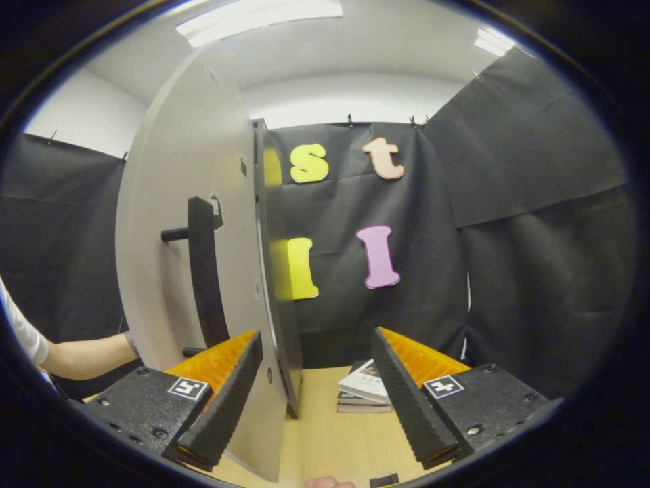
| the surface at (292,127) depth value | 95 centimeters. |
| the surface at (477,285) range from camera | 76 centimeters. |
| estimated 3D distance, the surface at (355,320) to the surface at (414,160) | 87 centimeters. |
| camera depth of the surface at (410,318) | 83 centimeters. |
| range the surface at (477,285) to the surface at (328,317) | 67 centimeters. |
| camera range to the surface at (414,160) | 91 centimeters. |
| the surface at (410,318) ↔ the surface at (391,139) distance | 97 centimeters. |
